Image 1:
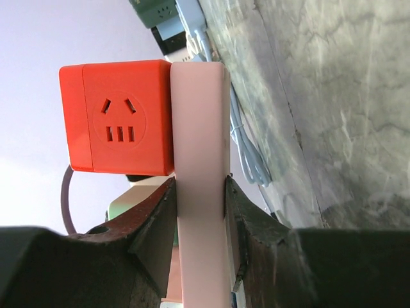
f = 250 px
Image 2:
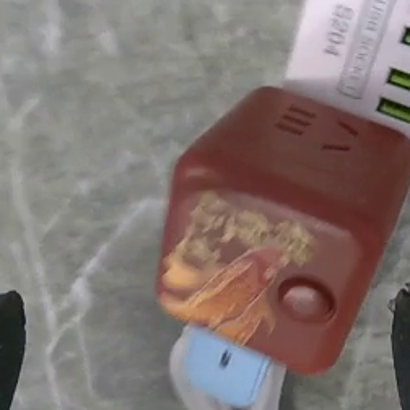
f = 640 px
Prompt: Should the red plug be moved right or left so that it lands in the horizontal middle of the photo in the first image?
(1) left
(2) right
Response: 2

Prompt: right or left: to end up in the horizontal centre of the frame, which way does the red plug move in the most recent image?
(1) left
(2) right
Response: 1

